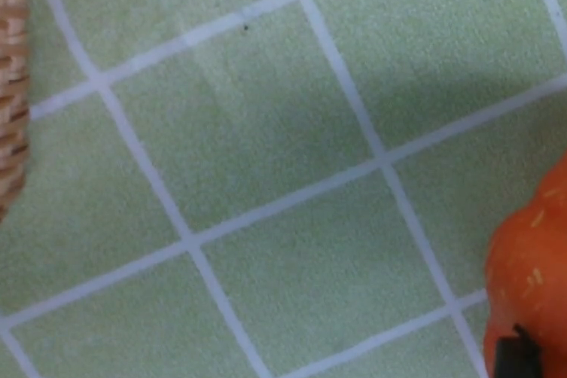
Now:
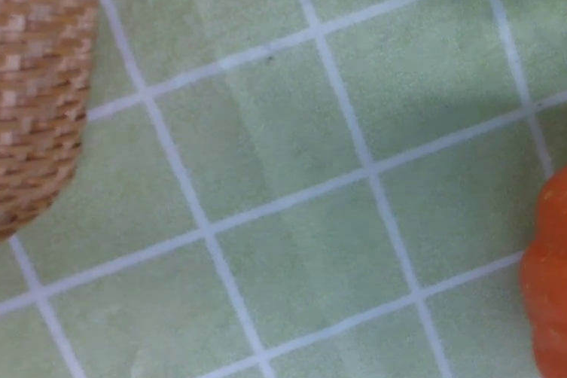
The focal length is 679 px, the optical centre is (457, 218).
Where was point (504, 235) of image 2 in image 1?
hidden
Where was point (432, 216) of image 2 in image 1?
[461, 211]
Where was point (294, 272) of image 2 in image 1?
[298, 286]
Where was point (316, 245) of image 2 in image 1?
[323, 254]
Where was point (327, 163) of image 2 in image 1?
[330, 154]
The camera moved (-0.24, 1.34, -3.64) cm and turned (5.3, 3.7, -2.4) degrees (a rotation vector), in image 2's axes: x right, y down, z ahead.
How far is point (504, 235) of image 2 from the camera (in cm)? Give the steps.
Match in image 1: hidden, so can't triangulate
Depth ≈ 19.7 cm
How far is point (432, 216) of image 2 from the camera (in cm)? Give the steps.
Match in image 1: (461, 211)
Lens distortion: small
Corrected for the turn = (461, 211) rotated by (-5.3, -3.7, 2.4) degrees = (416, 273)
Parallax in y = 273 - 216 = 57 px
Pixels from centre = 273 - 218 = 55 px
Depth = (focal length * move down - pixels from centre * move ahead) / parallax = (679 * 1.34 - 55 * (-3.64)) / 57 = (909.86 - (-200.2)) / 57 = 1110.06 / 57 = 19.5 cm
